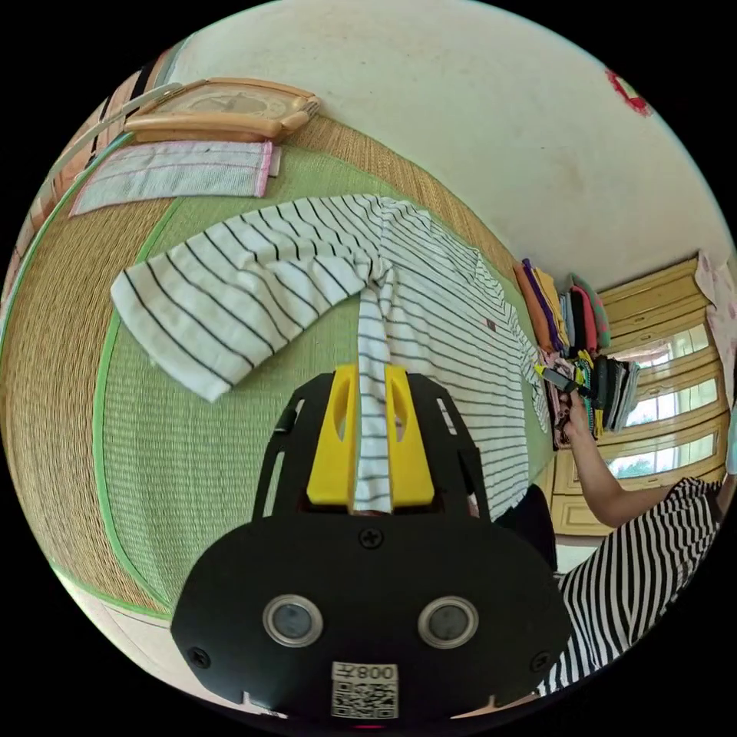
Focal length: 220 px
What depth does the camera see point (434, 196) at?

25.5 in

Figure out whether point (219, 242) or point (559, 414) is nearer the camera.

point (219, 242)

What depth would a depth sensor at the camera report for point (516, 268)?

41.5 in

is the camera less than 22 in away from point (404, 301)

yes

